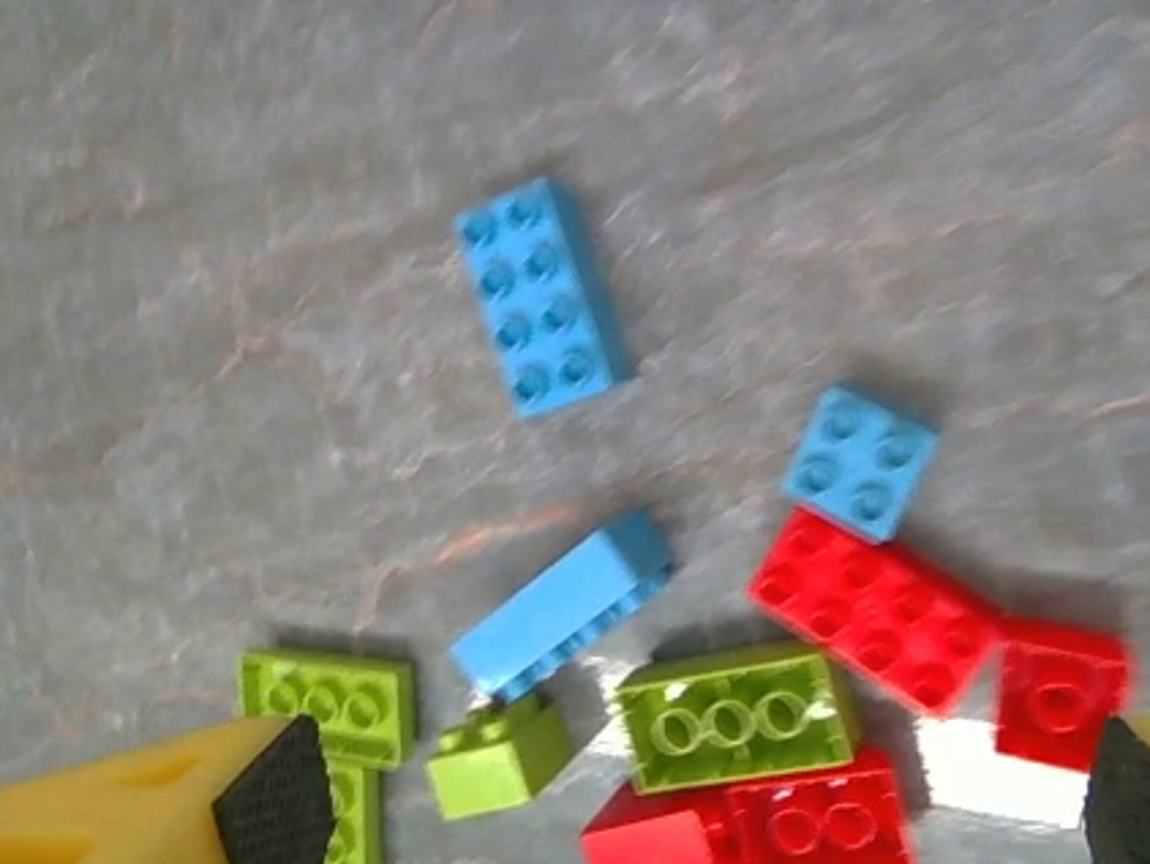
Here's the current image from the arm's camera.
When the small blue square at (859, 461) is dragged toward the photo's centre, which side of it leads, left or right?
=> left
Would 'it's to the left of the small red square at (1064, 693)' be a correct hint for locating the red block at (878, 606) in this photo?
=> yes
From the camera's view, a person staring at the small red square at (1064, 693) hears 'look at the small blue square at (859, 461)'. Which way do they turn, left or right?
=> left
To bring the tilted blue brick at (560, 600) into the middle of the view after focusing on the red block at (878, 606), should I tell the operator to pan left or right?
=> left
